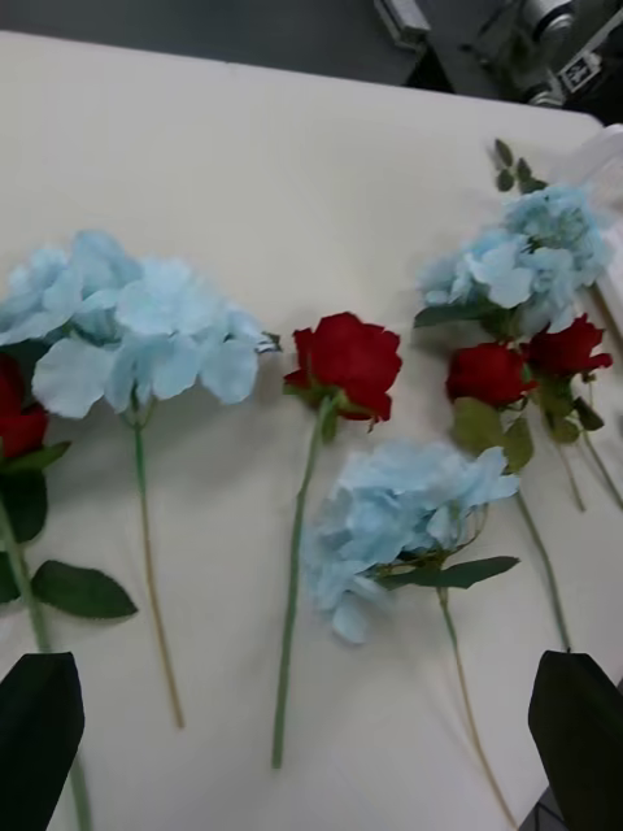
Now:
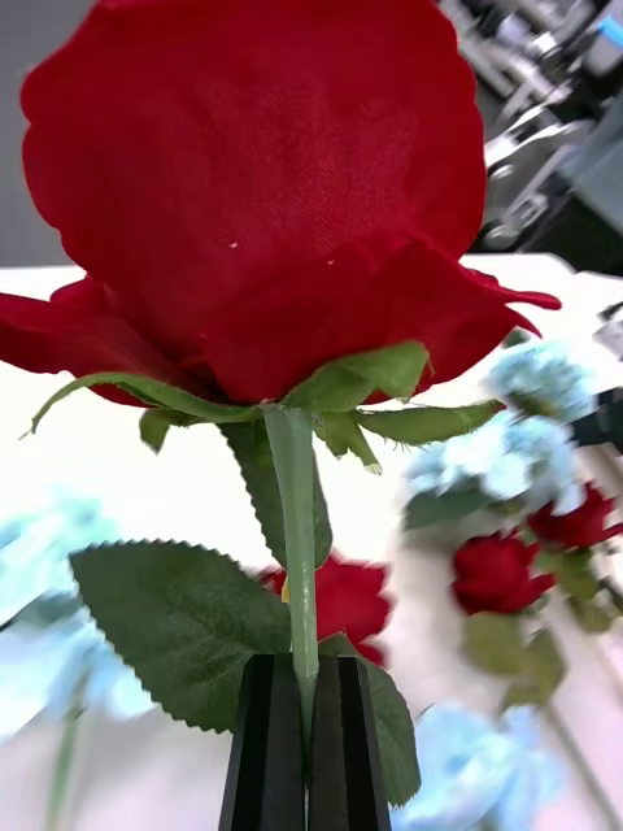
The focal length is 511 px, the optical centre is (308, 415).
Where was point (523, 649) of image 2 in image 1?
[501, 434]
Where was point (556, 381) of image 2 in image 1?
[568, 230]
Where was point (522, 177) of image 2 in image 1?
[582, 30]
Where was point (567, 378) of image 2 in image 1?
[578, 228]
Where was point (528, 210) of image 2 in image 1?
[582, 71]
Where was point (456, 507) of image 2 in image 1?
[462, 312]
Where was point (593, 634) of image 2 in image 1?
[560, 444]
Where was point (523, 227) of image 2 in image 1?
[573, 91]
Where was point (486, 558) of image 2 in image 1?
[481, 357]
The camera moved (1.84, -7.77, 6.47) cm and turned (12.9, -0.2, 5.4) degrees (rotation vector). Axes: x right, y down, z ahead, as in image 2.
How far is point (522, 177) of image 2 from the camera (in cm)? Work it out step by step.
Same point in image 1: (582, 30)
Lens distortion: too large to triangulate
Depth by eye ≈ 202.5 cm
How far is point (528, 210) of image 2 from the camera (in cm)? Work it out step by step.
Same point in image 1: (582, 71)
Lens distortion: too large to triangulate
Depth by eye ≈ 188.1 cm
